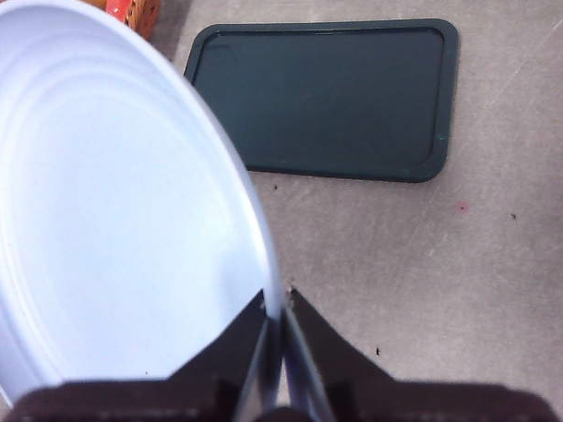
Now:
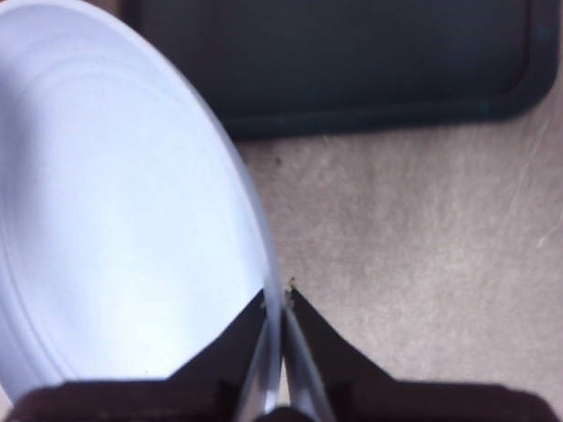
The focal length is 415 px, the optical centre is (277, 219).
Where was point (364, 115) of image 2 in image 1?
[336, 166]
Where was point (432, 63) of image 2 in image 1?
[379, 144]
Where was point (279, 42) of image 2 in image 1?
[289, 117]
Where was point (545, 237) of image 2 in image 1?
[433, 249]
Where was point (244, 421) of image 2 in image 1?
on the gripper
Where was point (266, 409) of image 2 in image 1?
moved
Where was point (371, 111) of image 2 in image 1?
[341, 164]
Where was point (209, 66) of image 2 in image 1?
[239, 122]
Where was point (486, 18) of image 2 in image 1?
[411, 127]
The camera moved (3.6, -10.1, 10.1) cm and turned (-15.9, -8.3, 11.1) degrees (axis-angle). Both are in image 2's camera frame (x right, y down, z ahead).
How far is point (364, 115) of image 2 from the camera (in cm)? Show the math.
In image 1: (336, 166)
Lens distortion: small
Corrected for the turn = (336, 166) rotated by (15.9, 8.3, -11.1) degrees = (382, 20)
Parallax in y = 20 − 115 = -95 px
Pixels from centre = 20 − 219 = -199 px
Depth = (focal length × move down − pixels from centre × move ahead) ÷ parallax = (415 × (-10.1) − (-199) × 10.1) ÷ (-95) = (-4191.5 − (-2009.9)) ÷ (-95) = -2181.6 ÷ (-95) = 23.0 cm
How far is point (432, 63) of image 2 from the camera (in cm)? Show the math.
In image 1: (379, 144)
Lens distortion: small
Corrected for the turn = (379, 144) rotated by (15.9, 8.3, -11.1) degrees = (429, -20)
Parallax in y = -20 − 63 = -83 px
Pixels from centre = -20 − 219 = -239 px
Depth = (focal length × move down − pixels from centre × move ahead) ÷ parallax = (415 × (-10.1) − (-239) × 10.1) ÷ (-83) = (-4191.5 − (-2413.9)) ÷ (-83) = -1777.6 ÷ (-83) = 21.4 cm
